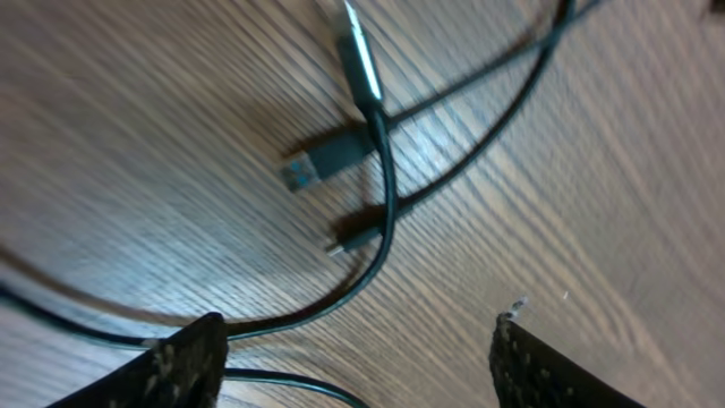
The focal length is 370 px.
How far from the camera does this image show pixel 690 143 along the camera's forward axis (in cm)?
18.5

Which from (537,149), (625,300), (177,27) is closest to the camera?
(177,27)

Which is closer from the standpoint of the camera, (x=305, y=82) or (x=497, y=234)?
(x=305, y=82)

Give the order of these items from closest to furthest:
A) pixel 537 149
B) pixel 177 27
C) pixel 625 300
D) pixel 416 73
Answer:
1. pixel 177 27
2. pixel 416 73
3. pixel 537 149
4. pixel 625 300

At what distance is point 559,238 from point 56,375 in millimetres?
237

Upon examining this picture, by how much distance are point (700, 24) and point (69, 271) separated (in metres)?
0.288

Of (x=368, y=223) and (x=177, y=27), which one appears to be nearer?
(x=177, y=27)

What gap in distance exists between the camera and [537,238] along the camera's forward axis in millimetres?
183

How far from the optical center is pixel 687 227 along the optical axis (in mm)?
203

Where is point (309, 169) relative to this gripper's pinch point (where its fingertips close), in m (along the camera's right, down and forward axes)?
(-0.020, -0.047, 0.046)

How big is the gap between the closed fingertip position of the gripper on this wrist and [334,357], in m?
0.094

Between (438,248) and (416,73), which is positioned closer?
(416,73)

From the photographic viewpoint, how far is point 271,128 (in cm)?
14.0

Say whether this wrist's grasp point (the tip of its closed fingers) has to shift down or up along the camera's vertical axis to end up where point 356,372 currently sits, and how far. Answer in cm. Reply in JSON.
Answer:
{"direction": "down", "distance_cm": 5.1}

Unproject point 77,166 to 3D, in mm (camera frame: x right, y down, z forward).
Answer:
(-102, -14, 130)

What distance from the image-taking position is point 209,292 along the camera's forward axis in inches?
6.10

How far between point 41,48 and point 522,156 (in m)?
0.185

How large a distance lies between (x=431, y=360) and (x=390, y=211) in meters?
0.092

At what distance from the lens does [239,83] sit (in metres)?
0.133

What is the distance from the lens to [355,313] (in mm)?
174

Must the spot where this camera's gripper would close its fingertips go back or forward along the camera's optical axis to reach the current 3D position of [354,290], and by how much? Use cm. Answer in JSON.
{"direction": "forward", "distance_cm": 7.2}

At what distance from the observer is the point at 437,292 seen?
0.180 meters

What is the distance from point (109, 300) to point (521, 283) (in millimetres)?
189

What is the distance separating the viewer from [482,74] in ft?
0.495

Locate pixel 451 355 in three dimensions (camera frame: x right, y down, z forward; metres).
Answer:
(0.047, 0.080, 0.195)

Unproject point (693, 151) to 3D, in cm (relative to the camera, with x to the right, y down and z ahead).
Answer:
(17.0, -2.8, 18.7)
